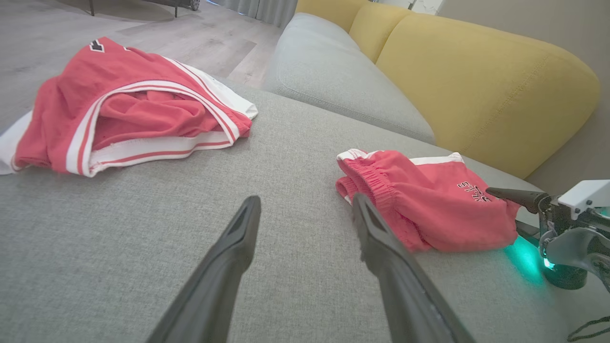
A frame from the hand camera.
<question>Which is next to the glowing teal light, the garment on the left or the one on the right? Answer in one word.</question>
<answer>Right</answer>
<question>Estimate depth: the surface at <228, 59>. Use inches. Return JSON.</question>
<answer>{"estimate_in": 60.5}</answer>
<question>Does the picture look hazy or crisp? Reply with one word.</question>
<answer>Hazy</answer>
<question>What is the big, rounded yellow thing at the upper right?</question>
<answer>It is a padded backrest cushion of a sofa.</answer>
